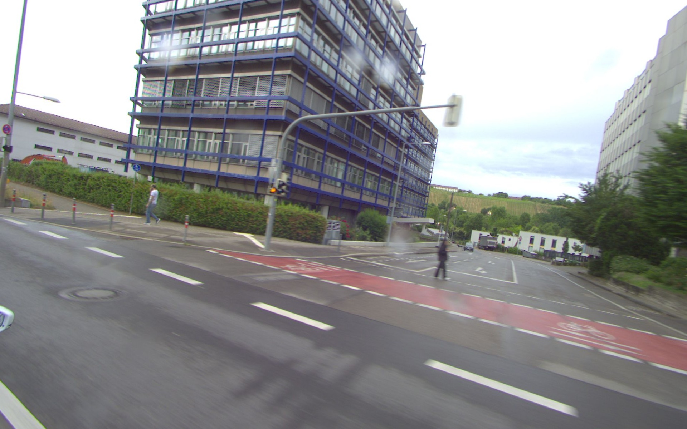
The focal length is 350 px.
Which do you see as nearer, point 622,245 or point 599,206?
point 622,245

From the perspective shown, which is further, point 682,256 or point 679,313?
point 682,256

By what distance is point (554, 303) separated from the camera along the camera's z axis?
11.8 meters

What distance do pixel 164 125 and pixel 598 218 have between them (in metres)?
36.0

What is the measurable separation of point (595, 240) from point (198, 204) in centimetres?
3034

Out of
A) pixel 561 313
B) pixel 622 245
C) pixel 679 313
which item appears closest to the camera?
pixel 561 313

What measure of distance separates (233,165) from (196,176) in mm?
3732

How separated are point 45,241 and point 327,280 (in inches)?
286

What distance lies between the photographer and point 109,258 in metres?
7.89

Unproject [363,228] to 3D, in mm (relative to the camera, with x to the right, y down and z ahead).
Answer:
(1575, 401, 30363)

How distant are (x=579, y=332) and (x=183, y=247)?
11.3 metres

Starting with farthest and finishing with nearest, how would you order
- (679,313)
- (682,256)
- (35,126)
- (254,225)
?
(35,126) > (682,256) > (254,225) > (679,313)

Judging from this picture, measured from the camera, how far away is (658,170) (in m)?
14.5

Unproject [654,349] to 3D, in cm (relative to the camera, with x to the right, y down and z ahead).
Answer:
(617, 240, 703)

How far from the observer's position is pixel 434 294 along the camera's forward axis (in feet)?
32.5

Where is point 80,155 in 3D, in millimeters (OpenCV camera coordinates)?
(-56883, -14144, 75900)

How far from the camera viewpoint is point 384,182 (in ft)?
129

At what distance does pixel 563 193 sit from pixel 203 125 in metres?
32.4

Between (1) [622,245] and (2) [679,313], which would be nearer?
(2) [679,313]

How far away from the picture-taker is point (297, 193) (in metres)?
25.4

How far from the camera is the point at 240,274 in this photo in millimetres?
8390

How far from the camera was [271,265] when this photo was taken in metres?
10.9

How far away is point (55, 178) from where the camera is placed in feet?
88.2
